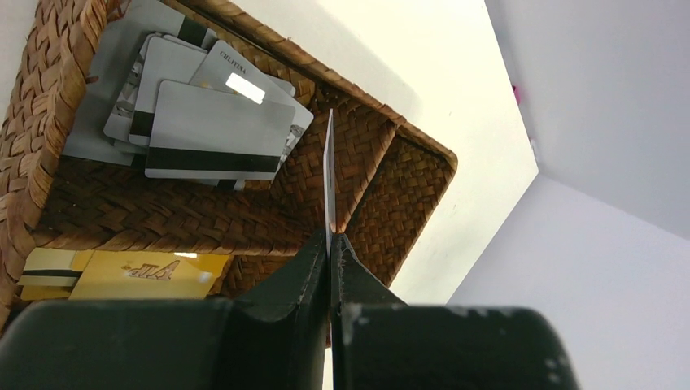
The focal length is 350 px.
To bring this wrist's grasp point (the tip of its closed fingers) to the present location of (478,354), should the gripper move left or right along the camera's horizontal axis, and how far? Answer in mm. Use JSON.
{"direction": "right", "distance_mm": 17}

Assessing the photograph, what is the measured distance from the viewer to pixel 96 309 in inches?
1.27

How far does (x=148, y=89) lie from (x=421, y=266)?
47.5 cm

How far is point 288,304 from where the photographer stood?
7.5cm

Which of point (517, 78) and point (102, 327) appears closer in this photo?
point (102, 327)

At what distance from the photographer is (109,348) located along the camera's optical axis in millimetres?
30

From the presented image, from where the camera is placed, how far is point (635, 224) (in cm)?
65.4

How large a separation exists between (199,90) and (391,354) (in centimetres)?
18.7

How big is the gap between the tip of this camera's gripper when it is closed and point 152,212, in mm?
86

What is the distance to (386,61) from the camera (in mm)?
287

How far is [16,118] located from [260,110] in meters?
0.113

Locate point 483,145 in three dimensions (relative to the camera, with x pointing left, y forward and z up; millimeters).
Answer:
(-196, 489, 75)

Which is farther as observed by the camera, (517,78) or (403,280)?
(403,280)

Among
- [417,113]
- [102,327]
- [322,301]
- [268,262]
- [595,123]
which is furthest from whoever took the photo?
[595,123]

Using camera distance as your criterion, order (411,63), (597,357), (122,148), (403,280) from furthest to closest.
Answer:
(597,357) > (403,280) > (411,63) > (122,148)

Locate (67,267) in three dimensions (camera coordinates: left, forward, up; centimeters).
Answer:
(14.8, 18.7, -3.7)

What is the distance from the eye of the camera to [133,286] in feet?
0.710

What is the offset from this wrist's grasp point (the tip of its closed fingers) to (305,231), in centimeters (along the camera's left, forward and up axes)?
(2.0, 8.6, -0.4)

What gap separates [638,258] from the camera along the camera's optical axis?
0.638m

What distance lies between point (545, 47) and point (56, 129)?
0.410 metres

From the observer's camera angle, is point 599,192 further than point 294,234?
Yes

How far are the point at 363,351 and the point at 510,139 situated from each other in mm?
580

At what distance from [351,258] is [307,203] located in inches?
5.51

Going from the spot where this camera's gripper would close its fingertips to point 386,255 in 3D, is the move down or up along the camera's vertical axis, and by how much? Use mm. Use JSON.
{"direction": "down", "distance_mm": 34}

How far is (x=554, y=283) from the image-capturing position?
0.697m

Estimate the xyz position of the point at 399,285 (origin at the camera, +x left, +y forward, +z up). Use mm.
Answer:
(-85, 537, -131)

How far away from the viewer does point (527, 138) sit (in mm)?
587
